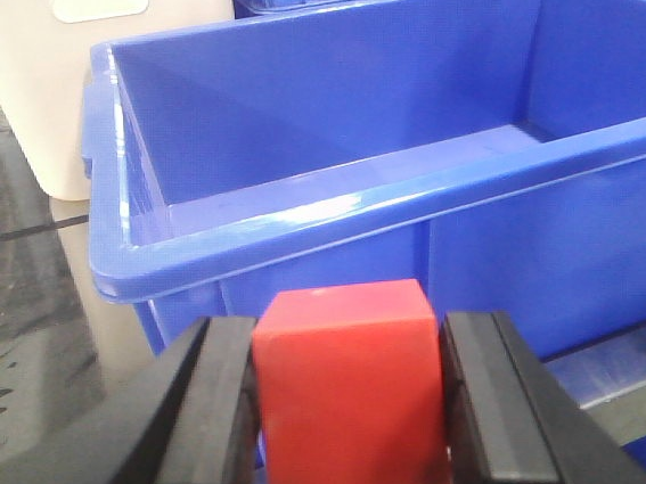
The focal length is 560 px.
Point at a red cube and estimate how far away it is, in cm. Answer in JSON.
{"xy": [348, 394], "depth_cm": 10.3}
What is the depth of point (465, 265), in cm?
30.0
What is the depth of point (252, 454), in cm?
9.6
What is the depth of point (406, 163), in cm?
61.0
